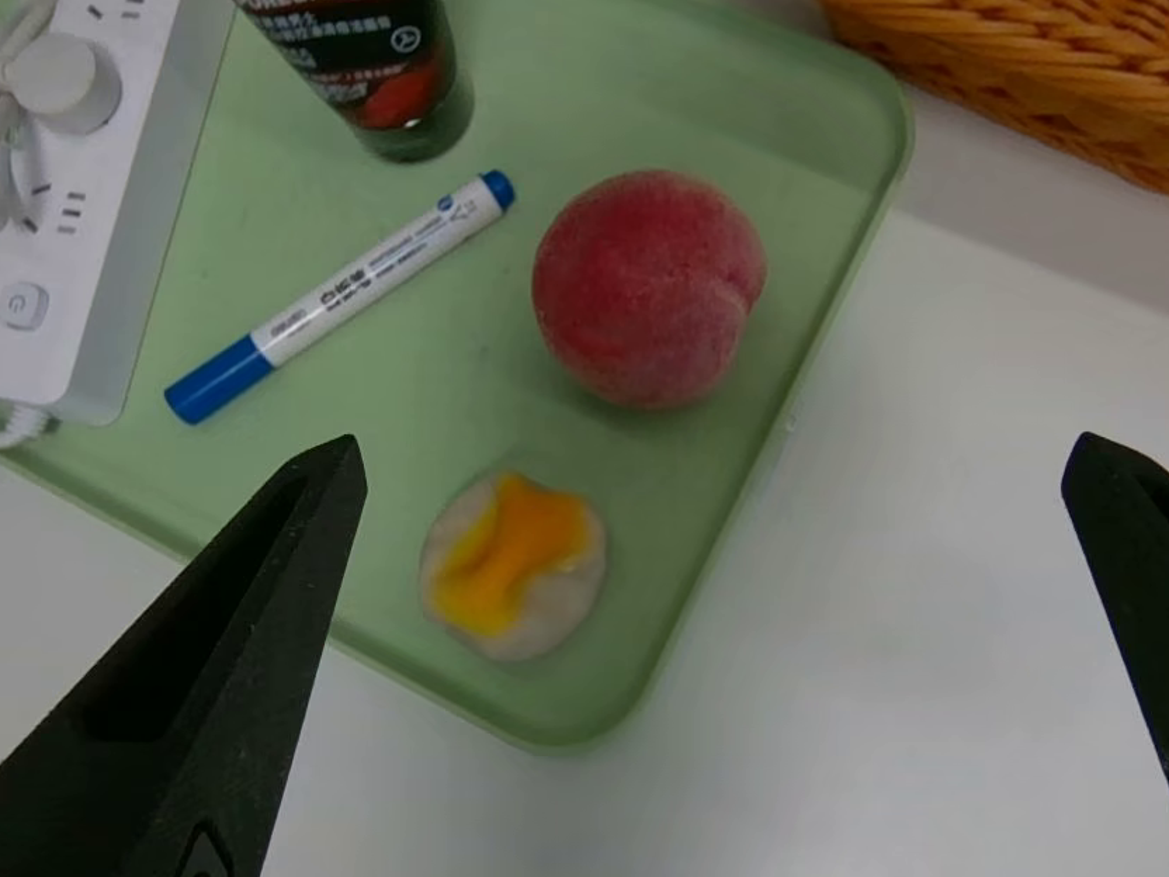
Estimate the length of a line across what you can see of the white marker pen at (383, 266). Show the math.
Physical size ≈ 14.5 cm
Edge pixels: (173, 410), (509, 181)
Size in the image = √((509 - 173)² + (410 - 181)²) = 407 px
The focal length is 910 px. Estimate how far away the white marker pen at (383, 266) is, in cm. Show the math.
Depth = focal length · physical size / size in the image = 910 · 14.5 / 407 = 32.4 cm
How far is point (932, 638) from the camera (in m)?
0.30
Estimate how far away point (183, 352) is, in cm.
34.3
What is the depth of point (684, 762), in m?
0.30
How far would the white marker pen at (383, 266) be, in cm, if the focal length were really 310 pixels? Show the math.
Depth = focal length · physical size / size in the image = 310 · 14.5 / 407 = 11.0 cm
